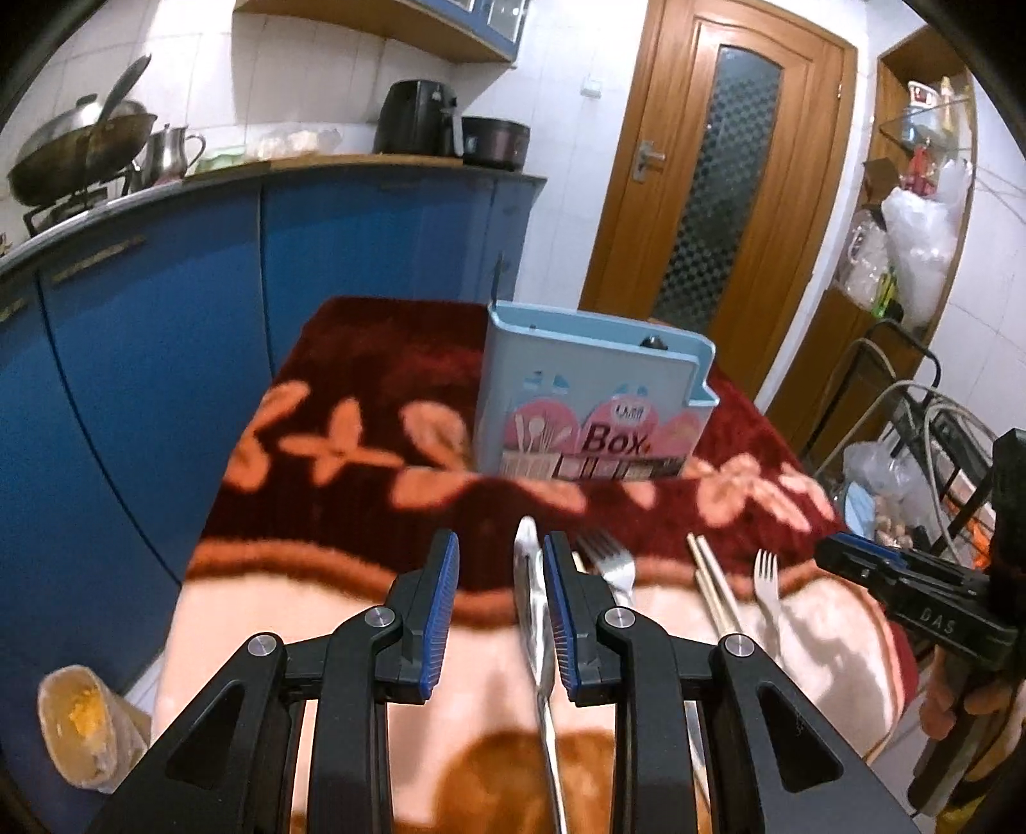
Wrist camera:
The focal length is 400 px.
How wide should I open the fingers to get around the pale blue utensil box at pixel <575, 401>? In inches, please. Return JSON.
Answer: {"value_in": 5.1}
